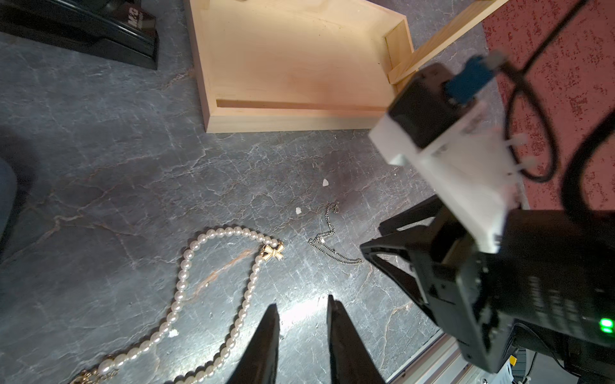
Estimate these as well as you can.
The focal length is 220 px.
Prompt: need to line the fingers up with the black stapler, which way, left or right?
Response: left

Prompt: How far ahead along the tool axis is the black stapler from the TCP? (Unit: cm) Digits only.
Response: 11.9

